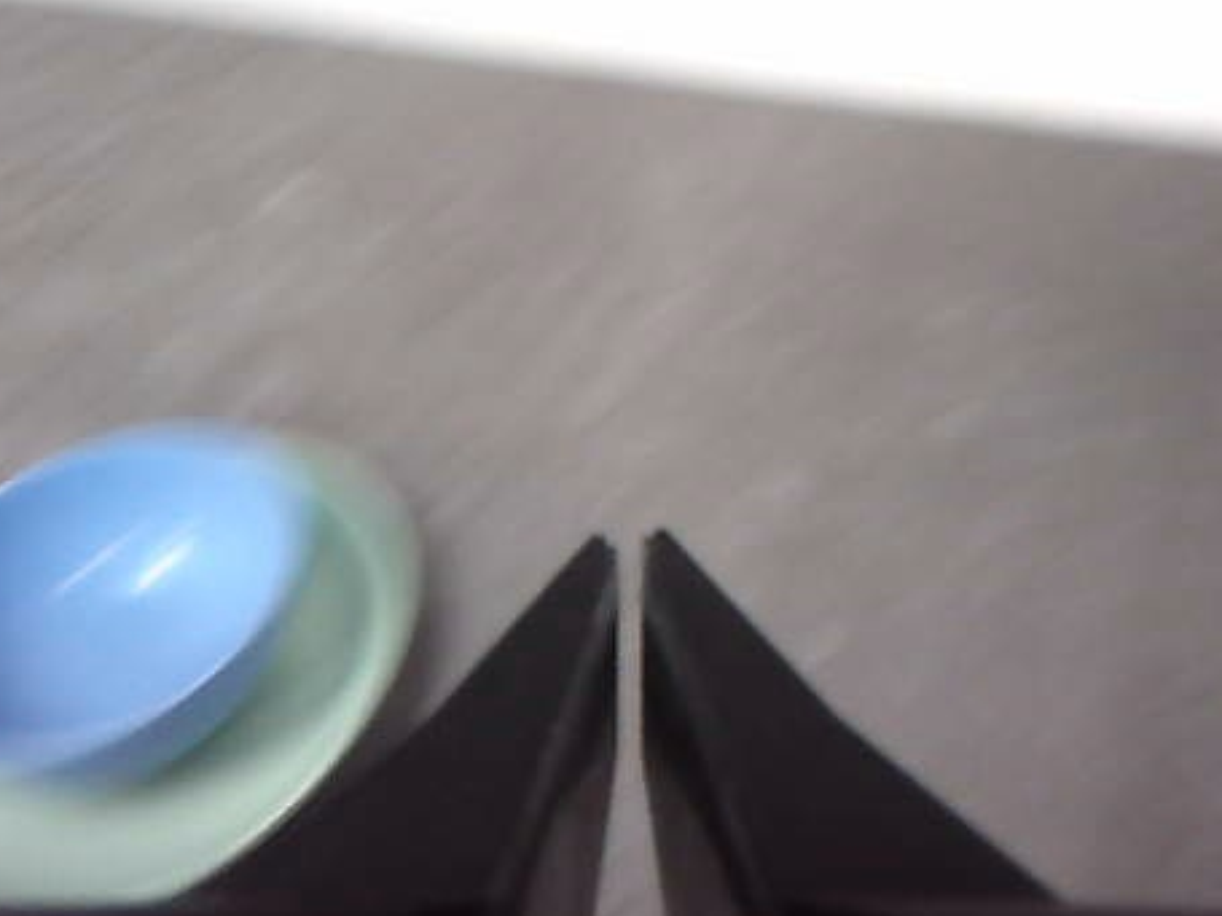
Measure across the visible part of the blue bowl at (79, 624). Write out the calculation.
Real span ≈ 13.3 cm
Opposite edges: (15, 775), (164, 427)
Span in the image = √((164 − 15)² + (775 − 427)²) = 379 px
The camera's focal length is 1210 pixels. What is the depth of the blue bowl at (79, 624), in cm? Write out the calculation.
Distance from the camera = focal length × real span ÷ span in the image = 1210 × 13.3 ÷ 379 = 42.5 cm
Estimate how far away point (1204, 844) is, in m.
0.383
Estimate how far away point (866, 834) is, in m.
0.072
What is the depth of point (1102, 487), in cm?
50.7
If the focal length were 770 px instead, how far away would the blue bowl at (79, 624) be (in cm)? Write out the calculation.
Distance from the camera = focal length × real span ÷ span in the image = 770 × 13.3 ÷ 379 = 27.0 cm
